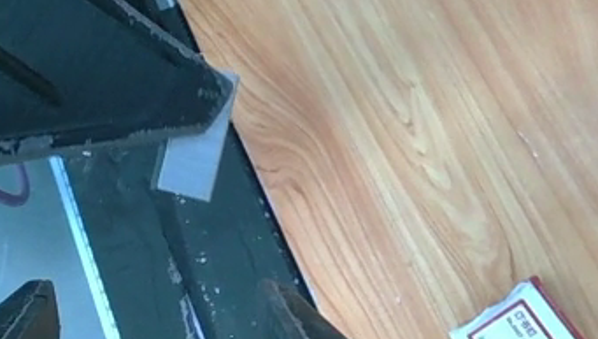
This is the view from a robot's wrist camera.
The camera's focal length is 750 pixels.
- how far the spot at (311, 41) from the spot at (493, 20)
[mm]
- About 89mm.
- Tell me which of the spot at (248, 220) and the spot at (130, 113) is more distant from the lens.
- The spot at (248, 220).
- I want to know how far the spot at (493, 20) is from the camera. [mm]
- About 345mm.
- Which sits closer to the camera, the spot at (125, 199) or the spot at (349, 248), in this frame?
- The spot at (349, 248).
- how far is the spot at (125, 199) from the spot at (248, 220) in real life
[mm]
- About 87mm.
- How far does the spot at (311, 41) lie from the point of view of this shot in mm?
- About 391mm.
